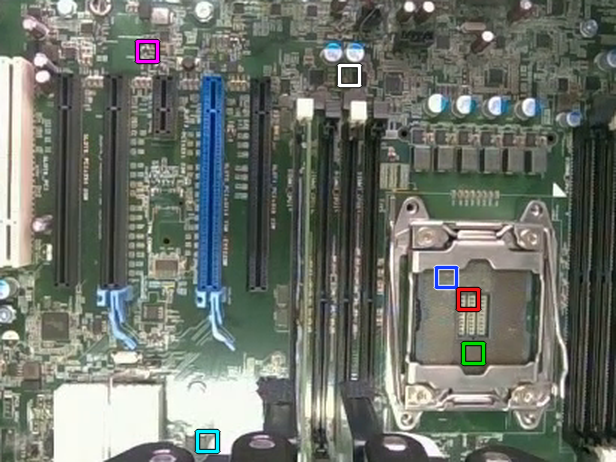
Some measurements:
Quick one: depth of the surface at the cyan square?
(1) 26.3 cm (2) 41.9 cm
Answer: 1
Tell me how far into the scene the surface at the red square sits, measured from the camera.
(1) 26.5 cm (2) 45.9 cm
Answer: 1
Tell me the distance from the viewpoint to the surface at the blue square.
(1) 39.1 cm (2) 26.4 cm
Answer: 2
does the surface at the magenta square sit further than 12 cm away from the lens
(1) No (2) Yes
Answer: 2
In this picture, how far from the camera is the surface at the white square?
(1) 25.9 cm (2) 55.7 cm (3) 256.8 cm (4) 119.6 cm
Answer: 1
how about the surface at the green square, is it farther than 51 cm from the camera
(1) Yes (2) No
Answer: 2
